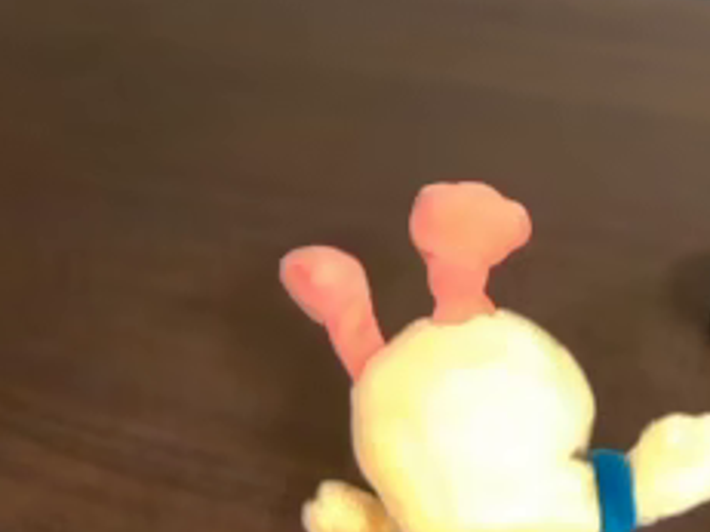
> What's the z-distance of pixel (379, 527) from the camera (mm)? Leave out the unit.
265
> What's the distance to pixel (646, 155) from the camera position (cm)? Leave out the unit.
44.5
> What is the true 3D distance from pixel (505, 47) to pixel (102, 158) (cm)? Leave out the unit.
21.9
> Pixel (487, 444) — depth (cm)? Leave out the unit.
25.1
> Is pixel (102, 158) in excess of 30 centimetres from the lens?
yes
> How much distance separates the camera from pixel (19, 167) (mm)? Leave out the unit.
454
